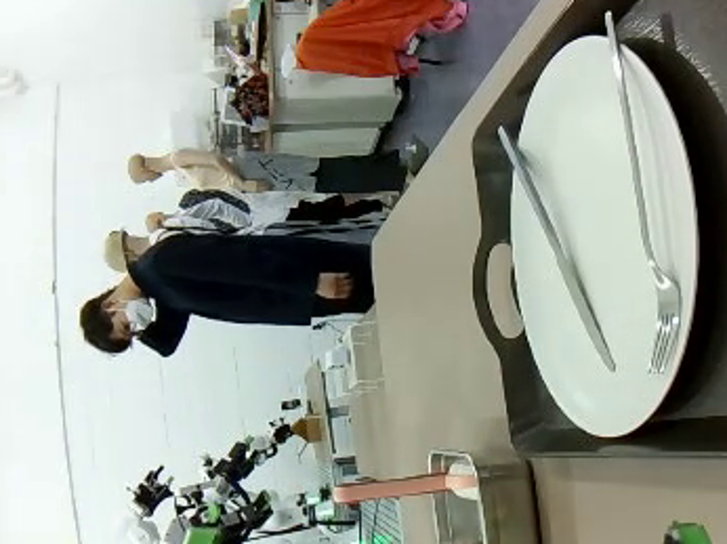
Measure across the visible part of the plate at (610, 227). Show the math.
Actual span ≈ 25.5 cm
Opposite edges: (604, 38), (604, 435)
Span in pixels = 435 - 38 = 397 px
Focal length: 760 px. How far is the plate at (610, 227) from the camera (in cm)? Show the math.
Distance from the camera = focal length × actual span / span in pixels = 760 × 25.5 / 397 = 48.8 cm
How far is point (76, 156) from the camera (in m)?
4.134
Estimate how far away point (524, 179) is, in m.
0.564
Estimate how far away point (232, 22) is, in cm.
395.9
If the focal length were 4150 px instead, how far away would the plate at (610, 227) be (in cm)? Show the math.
Distance from the camera = focal length × actual span / span in pixels = 4150 × 25.5 / 397 = 266.6 cm
